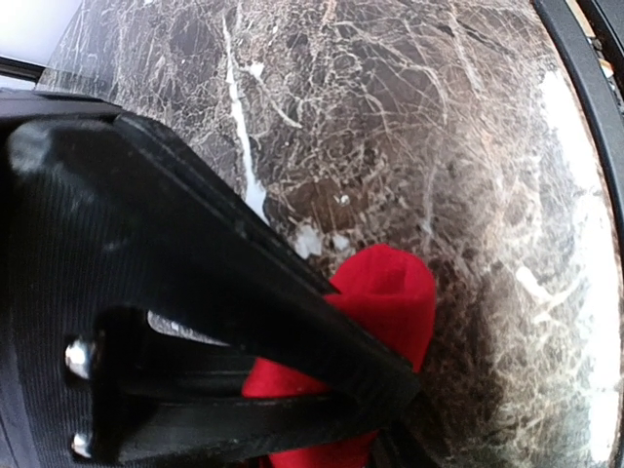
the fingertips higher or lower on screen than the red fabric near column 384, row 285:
lower
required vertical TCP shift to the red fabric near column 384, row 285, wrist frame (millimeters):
up by 47
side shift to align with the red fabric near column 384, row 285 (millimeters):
right by 16
